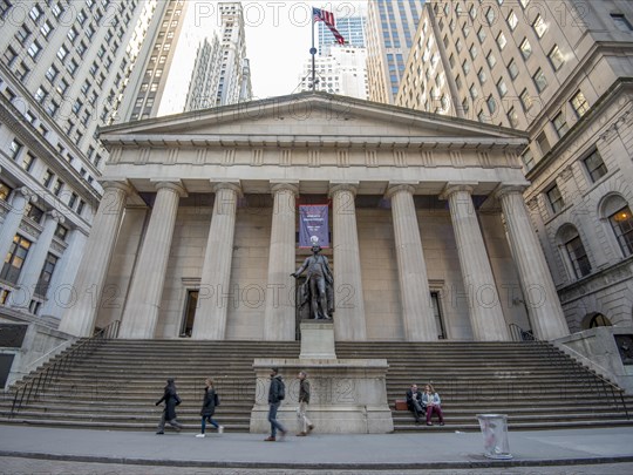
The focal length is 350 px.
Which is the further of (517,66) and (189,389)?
(517,66)

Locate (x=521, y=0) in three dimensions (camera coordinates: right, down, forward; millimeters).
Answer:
(16331, -18938, 28562)

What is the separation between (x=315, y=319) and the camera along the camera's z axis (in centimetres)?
1116

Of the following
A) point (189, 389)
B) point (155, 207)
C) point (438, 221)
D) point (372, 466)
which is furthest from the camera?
point (438, 221)

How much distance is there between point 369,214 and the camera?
24817 mm

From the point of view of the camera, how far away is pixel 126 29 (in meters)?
49.2

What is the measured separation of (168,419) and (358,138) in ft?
57.9

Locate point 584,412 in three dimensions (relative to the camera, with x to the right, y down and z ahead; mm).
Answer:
(8119, 5301, 10882)

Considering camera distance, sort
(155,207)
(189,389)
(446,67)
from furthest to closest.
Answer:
(446,67) > (155,207) > (189,389)

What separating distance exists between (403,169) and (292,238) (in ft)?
26.4

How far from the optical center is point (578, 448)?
6840mm

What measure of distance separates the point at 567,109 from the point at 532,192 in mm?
6285

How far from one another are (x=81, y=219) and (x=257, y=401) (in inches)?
1536

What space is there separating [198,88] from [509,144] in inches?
2542

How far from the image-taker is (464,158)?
21.9 metres

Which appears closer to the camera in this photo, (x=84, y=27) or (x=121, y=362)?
(x=121, y=362)

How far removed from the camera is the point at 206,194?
23.6 metres

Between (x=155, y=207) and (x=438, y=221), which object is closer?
(x=155, y=207)

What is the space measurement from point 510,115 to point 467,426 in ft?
91.4

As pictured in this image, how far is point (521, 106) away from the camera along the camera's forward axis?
28.5m

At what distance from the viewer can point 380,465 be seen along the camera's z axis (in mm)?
5483

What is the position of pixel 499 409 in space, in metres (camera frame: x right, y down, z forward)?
(5.52, 5.19, 10.75)

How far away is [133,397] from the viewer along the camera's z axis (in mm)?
11348
